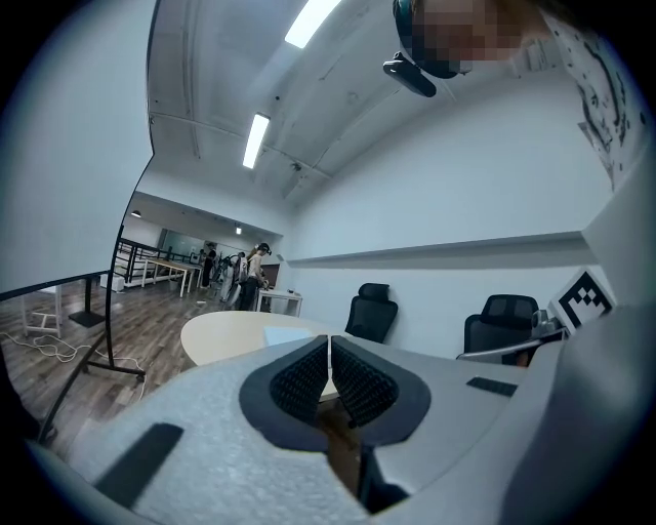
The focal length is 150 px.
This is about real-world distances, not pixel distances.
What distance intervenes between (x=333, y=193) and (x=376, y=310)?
202.1cm

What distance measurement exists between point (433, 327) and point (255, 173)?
4.126 metres

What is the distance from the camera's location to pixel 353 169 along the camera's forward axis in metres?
2.217

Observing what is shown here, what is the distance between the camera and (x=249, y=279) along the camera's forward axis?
2475 mm

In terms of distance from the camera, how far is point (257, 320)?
0.976m

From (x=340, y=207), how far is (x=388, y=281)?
132.0cm

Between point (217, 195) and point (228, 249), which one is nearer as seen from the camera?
point (217, 195)

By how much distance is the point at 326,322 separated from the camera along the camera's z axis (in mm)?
2084

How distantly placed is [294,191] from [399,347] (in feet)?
11.982

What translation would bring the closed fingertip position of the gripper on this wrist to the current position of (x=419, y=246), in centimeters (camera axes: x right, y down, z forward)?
(74.5, -13.8, 100.0)

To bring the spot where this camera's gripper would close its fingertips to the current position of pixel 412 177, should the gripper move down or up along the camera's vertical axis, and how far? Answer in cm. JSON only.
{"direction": "up", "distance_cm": 81.5}

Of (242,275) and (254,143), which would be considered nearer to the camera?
(254,143)

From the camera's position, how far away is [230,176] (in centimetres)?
323.8

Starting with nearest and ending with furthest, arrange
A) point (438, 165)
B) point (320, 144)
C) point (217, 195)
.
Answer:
point (438, 165) < point (320, 144) < point (217, 195)

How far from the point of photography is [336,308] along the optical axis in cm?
198.0

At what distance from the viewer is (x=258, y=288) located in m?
2.670

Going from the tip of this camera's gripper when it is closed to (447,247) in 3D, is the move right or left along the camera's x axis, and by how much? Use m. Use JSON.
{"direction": "right", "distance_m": 0.917}

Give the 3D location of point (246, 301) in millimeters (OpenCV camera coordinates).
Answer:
(-1370, 790, 2515)

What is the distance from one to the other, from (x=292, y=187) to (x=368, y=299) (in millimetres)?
3034

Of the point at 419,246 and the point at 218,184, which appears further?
the point at 218,184

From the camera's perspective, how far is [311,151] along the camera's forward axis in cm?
246.4

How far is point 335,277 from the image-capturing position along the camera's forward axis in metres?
2.170

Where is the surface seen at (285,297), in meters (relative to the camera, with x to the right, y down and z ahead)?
(-0.704, 0.739, 2.722)

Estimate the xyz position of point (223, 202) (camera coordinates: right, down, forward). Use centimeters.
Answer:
(-235.1, -128.6, 316.6)

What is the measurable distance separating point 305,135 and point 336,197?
116.5 cm

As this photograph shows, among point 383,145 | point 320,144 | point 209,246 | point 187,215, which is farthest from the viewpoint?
point 209,246

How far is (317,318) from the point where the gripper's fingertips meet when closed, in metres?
2.378
